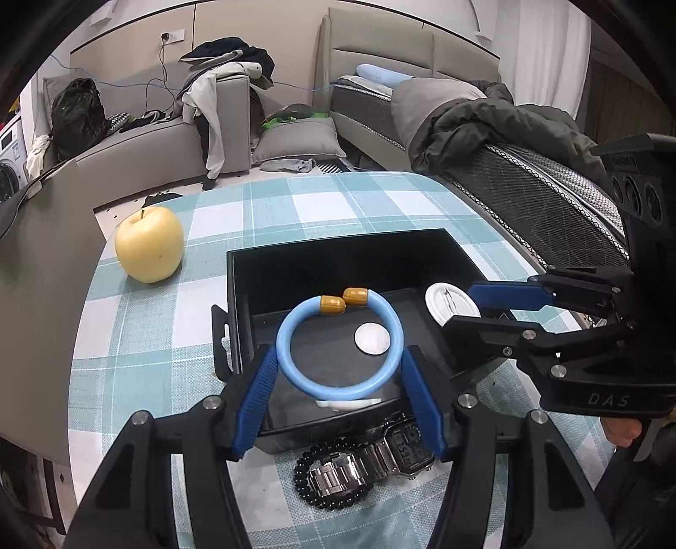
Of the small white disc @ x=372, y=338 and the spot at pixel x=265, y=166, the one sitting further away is the spot at pixel x=265, y=166.
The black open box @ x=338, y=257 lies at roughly 194 millimeters from the camera.
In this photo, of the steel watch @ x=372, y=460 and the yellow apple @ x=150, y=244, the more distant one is the yellow apple.
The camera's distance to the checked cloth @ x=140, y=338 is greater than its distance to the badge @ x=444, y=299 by 28 millimeters.
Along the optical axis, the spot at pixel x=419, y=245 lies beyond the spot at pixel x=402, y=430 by 65 millimeters.
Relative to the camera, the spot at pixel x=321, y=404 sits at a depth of 107 millimeters.
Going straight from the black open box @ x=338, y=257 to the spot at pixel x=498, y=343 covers 127 millimeters.
